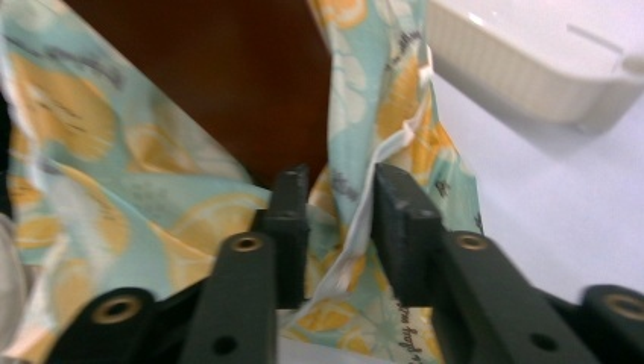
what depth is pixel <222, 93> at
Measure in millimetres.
About 104 mm
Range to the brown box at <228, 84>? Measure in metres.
About 0.10 m
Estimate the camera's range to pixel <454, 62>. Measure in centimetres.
About 21 cm
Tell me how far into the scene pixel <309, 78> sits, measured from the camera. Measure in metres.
About 0.11 m
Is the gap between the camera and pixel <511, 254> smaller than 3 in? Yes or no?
No
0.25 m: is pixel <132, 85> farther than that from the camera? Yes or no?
No
